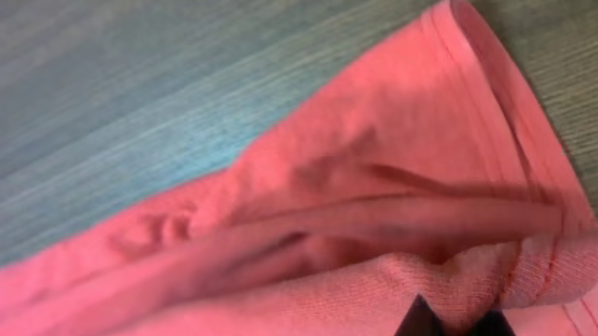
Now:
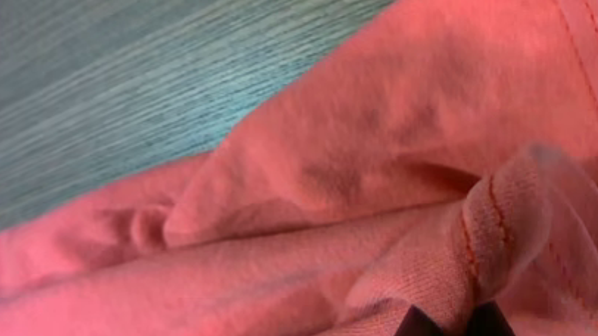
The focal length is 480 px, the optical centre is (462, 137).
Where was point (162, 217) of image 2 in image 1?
[186, 219]
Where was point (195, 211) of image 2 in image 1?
[215, 209]
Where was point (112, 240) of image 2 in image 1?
[147, 240]
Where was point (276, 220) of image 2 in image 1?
[274, 208]
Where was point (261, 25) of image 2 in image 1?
[263, 80]
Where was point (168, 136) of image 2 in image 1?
[194, 160]
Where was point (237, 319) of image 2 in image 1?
[247, 280]
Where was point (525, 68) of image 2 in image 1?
[428, 97]
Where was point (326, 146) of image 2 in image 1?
[309, 153]
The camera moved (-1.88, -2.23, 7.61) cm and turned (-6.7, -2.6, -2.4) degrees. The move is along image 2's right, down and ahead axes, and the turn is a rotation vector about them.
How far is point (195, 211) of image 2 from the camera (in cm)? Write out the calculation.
In image 1: (215, 209)
Lens distortion: small
With the camera's turn undone = (215, 209) rotated by (6.7, 2.6, 2.4) degrees = (243, 142)
Shift in y = 142 - 211 = -69 px
Pixels from centre = 142 - 137 = 5 px
Depth = (focal length · move down - pixels from centre · move ahead) / shift = (480 · (-2.23) - 5 · 7.61) / (-69) = (-1070.4 - 38.05) / (-69) = -1108.45 / (-69) = 16.1 cm
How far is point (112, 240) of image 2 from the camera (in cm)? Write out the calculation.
In image 1: (147, 240)
Lens distortion: small
With the camera's turn undone = (147, 240) rotated by (6.7, 2.6, 2.4) degrees = (179, 168)
Shift in y = 168 - 240 = -72 px
Pixels from centre = 168 - 137 = 31 px
Depth = (focal length · move down - pixels from centre · move ahead) / shift = (480 · (-2.23) - 31 · 7.61) / (-72) = (-1070.4 - 235.91) / (-72) = -1306.31 / (-72) = 18.1 cm
